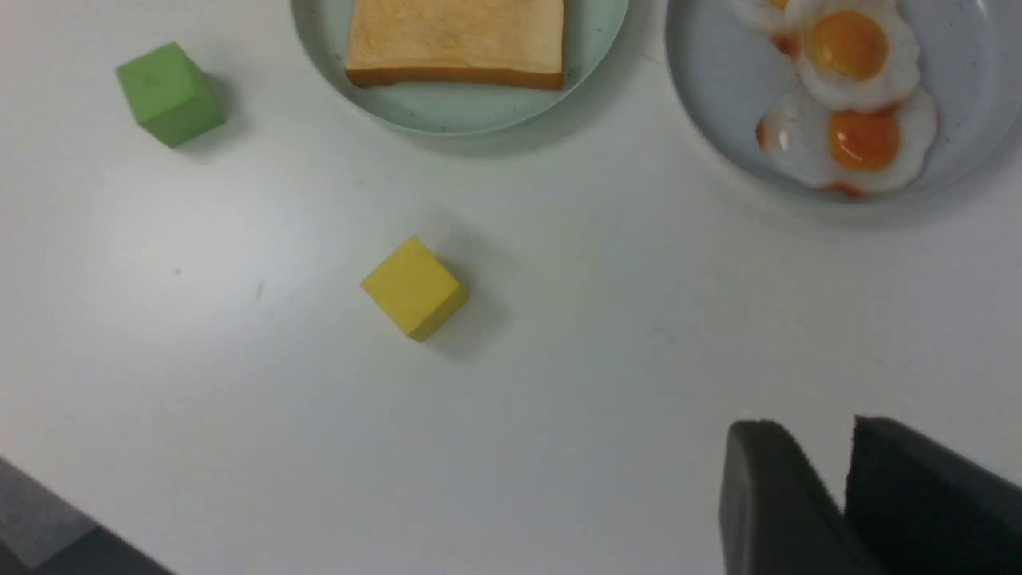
The yellow block width?
4.2 centimeters
